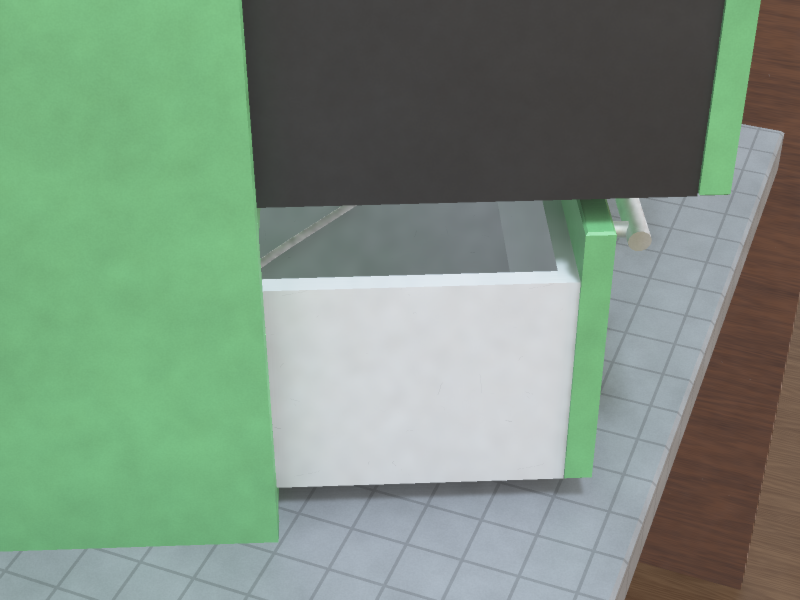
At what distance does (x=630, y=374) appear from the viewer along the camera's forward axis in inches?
28.51

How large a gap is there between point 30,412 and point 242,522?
0.103 meters

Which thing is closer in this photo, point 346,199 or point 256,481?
point 346,199

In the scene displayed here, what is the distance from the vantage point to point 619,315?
2.500ft

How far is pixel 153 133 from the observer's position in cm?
51.2

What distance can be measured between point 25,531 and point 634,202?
311 millimetres

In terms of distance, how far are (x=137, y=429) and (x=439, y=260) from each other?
0.764 ft

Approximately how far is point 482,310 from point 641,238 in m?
0.120

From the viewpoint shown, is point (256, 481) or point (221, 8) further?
point (256, 481)

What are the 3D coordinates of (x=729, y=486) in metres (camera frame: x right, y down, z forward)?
(0.343, 0.194, 1.540)

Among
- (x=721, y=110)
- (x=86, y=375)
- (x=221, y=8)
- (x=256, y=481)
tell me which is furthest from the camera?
(x=256, y=481)

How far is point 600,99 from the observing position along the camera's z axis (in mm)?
535

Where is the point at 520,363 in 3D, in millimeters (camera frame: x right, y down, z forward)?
(49, 26, 608)

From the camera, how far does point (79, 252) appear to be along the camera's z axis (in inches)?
21.28

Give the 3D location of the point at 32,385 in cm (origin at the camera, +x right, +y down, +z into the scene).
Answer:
(-14.3, 3.3, 57.7)

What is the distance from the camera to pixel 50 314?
1.827 ft

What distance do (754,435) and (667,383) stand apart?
809 mm

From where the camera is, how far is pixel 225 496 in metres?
0.617

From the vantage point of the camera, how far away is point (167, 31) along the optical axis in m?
0.489

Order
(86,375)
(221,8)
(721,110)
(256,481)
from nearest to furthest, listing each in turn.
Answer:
(221,8), (721,110), (86,375), (256,481)

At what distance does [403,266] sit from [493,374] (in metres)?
0.171

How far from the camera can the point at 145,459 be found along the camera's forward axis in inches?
23.74

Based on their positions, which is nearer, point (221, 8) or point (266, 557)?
point (221, 8)
